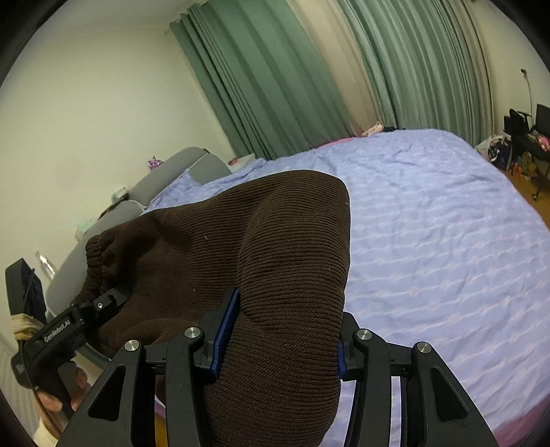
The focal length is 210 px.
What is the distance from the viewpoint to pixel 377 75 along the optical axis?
1.50m

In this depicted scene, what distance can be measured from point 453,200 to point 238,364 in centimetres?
83.3

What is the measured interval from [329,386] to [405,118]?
2.48 m

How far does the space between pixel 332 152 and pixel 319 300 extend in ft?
4.57

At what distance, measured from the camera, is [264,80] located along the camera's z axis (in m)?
1.90

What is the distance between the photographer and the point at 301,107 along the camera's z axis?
6.664 feet

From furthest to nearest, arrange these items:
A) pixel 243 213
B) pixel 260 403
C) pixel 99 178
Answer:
1. pixel 99 178
2. pixel 243 213
3. pixel 260 403

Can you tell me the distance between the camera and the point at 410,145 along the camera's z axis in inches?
39.27

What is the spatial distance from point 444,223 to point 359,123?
6.191ft

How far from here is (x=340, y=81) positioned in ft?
5.55

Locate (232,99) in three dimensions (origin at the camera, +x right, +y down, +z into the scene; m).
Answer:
(-0.495, -1.572, 2.060)

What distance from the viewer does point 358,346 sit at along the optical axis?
0.07 metres

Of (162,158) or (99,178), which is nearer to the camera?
(99,178)

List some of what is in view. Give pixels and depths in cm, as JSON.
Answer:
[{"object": "green curtains", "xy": [275, 86], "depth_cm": 192.3}]

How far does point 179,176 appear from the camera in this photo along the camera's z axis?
1.49m

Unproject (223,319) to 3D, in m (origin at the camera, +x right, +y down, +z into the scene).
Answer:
(-0.022, 0.036, 0.085)

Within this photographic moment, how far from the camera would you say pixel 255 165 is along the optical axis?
1.67 metres

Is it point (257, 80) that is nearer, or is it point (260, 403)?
point (260, 403)
